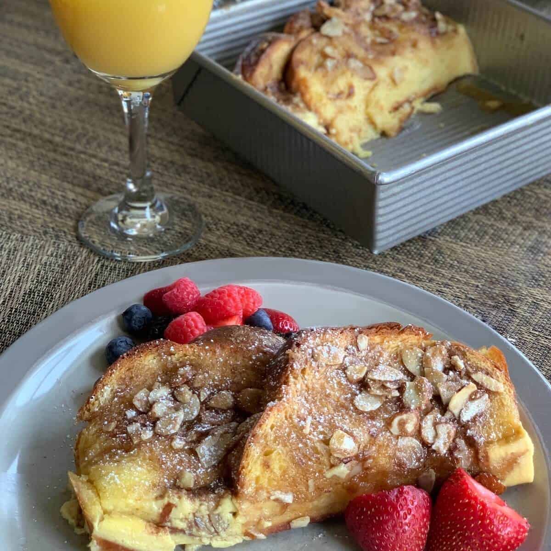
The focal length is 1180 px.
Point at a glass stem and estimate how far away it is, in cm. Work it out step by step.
Position in the image: (137, 149)
Edges: (135, 92), (140, 207)
Size in the image = √((140 − 135)² + (207 − 92)²) = 115 px
True size ≈ 6.5 cm
Depth = focal length × true size / size in the image = 1180 × 6.5 / 115 = 66.7 cm
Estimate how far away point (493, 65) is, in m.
0.817
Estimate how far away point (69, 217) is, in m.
0.682
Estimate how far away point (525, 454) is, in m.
0.489
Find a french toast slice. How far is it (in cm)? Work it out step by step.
Position in the image: (374, 422)
Edges: (244, 451), (513, 391)
Size in the image = √((513 − 244)² + (451 − 391)²) = 276 px
True size ≈ 11.4 cm
Depth = focal length × true size / size in the image = 1180 × 11.4 / 276 = 48.7 cm
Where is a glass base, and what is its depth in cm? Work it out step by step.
Position in the image: (141, 227)
Edges: (78, 231), (203, 225)
Size in the image = √((203 − 78)² + (231 − 225)²) = 125 px
True size ≈ 7.1 cm
Depth = focal length × true size / size in the image = 1180 × 7.1 / 125 = 67.0 cm
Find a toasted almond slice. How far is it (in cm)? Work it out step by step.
Position in the image: (385, 374)
Edges: (367, 372), (407, 377)
Size in the image = √((407 − 367)² + (377 − 372)²) = 40 px
True size ≈ 1.7 cm
Depth = focal length × true size / size in the image = 1180 × 1.7 / 40 = 50.1 cm
